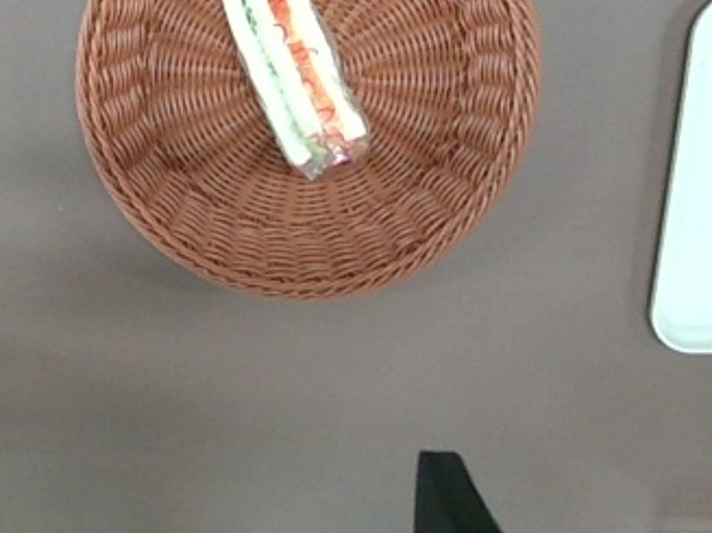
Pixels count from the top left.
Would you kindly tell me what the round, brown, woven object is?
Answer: It is a wicker-style basket.
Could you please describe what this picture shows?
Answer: The picture shows a grey surface with a round brown woven basket holding what looks like a clear-wrapped sandwich, part of a pale, round-cornered object at the right edge, and a dark gripper tip at the bottom.
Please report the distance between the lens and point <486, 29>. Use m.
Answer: 0.552
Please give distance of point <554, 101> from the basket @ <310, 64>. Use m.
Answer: 0.206
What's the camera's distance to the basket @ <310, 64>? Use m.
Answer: 0.483
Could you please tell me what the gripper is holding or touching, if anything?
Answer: The gripper does not appear to be holding or touching anything; only a dark tip is visible over the bare grey surface.
